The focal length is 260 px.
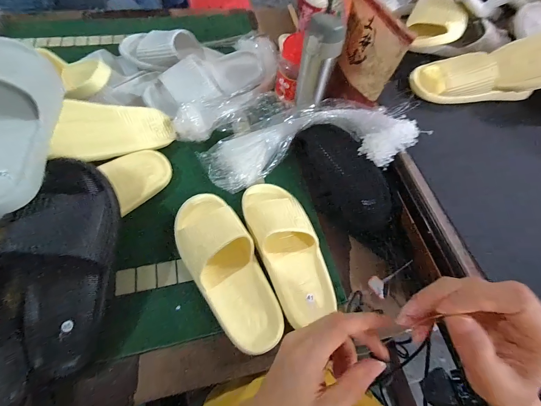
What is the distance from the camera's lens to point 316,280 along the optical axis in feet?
1.37

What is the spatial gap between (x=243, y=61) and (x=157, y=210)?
407mm

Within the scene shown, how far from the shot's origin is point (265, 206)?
440 millimetres

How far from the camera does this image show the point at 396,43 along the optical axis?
393 millimetres

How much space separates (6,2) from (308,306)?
1.16 meters

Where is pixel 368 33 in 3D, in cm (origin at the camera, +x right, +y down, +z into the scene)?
(16.6, -28.5, 43.3)

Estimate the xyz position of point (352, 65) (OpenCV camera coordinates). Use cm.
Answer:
(15.1, -25.4, 47.5)

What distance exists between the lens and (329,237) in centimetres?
48.1

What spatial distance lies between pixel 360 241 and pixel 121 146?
463 millimetres

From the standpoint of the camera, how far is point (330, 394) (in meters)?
0.20

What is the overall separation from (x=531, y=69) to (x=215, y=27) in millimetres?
728

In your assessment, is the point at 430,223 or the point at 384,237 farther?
the point at 384,237

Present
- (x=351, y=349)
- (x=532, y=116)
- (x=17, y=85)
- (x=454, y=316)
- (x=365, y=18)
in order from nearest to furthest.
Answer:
(x=454, y=316), (x=351, y=349), (x=17, y=85), (x=365, y=18), (x=532, y=116)

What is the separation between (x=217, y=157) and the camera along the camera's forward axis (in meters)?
0.51

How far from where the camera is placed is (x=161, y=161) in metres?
0.50

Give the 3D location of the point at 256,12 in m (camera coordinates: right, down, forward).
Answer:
(-0.115, -1.585, 2.136)

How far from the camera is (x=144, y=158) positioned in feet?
1.56

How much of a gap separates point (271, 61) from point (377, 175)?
0.40m

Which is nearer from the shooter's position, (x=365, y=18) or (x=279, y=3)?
(x=365, y=18)

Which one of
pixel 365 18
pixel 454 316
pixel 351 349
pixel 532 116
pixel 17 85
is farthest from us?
pixel 532 116

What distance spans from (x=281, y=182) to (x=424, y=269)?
0.29 m

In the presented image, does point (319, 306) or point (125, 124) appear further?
point (125, 124)

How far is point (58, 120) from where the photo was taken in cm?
37.9
